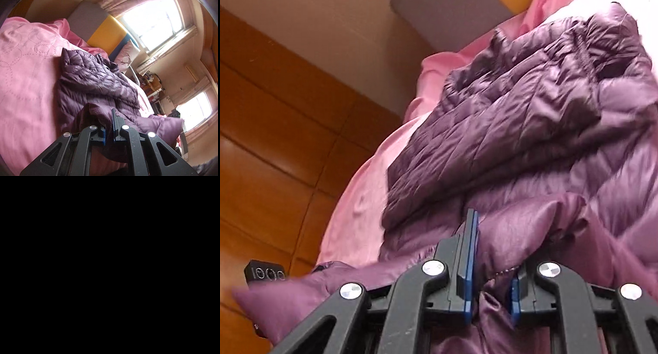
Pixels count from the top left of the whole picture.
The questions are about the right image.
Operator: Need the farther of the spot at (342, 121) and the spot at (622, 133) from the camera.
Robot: The spot at (342, 121)
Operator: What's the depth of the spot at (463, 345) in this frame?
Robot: 3.2 in
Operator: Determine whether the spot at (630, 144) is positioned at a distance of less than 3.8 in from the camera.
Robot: Nope
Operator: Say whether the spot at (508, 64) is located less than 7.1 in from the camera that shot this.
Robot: Nope
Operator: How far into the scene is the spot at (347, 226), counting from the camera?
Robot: 36.6 in
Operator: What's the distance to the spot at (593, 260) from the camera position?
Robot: 3.8 in
